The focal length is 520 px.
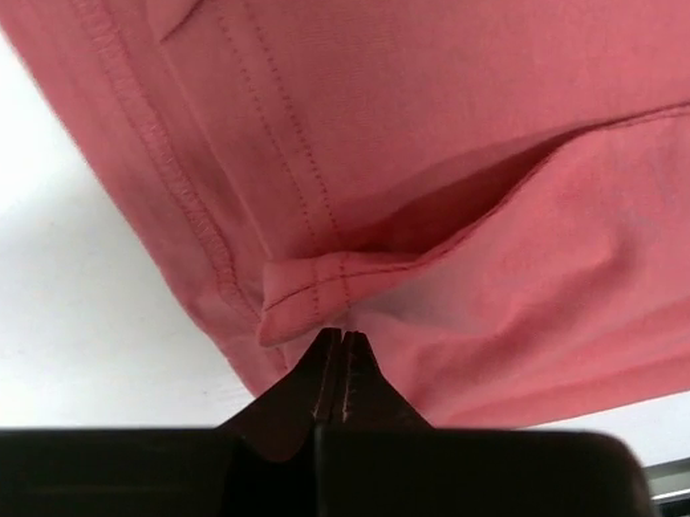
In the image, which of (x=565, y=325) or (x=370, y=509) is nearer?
(x=370, y=509)

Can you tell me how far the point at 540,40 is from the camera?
112 mm

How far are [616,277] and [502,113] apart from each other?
0.065 metres

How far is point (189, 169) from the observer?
12.8 cm

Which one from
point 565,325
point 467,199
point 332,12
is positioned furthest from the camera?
point 565,325

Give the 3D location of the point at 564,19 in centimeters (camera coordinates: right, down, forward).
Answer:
(4.6, -5.0, 10.9)

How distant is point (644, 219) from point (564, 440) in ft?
0.421

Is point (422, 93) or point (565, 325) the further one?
point (565, 325)

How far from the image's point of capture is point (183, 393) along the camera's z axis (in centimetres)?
18.7

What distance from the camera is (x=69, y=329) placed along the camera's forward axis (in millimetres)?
162

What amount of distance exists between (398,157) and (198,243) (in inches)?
2.25

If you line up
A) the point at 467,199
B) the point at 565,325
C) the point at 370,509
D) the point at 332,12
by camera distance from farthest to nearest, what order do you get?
1. the point at 565,325
2. the point at 467,199
3. the point at 332,12
4. the point at 370,509

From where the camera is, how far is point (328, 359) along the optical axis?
0.117m

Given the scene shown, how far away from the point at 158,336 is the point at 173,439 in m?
0.142

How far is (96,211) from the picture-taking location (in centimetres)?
13.5

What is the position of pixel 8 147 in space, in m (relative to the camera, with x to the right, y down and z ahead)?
(-0.077, -0.025, 0.123)

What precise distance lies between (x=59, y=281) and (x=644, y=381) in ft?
0.659

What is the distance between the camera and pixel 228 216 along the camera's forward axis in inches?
5.38

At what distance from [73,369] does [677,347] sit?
20.9 cm

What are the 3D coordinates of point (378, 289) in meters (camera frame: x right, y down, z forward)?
(0.009, 0.008, 0.138)

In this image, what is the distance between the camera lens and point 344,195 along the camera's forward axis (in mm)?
134

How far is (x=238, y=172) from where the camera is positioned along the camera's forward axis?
0.421 ft

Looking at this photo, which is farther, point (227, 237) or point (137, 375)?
point (137, 375)
